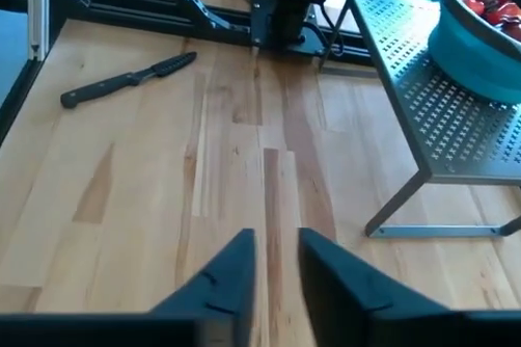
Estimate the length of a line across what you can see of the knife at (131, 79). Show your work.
True size ≈ 20.9 cm
Endpoints: (61, 103), (195, 58)
Size in the image = sqrt((195 - 61)^2 + (103 - 58)^2) = 141 px
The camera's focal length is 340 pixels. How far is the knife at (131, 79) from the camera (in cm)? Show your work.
Depth = focal length * true size / size in the image = 340 * 20.9 / 141 = 50.4 cm
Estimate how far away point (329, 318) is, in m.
0.083
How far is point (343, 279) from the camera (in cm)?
7.3
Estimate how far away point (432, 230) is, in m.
0.440
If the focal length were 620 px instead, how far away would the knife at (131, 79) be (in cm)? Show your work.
Depth = focal length * true size / size in the image = 620 * 20.9 / 141 = 91.9 cm
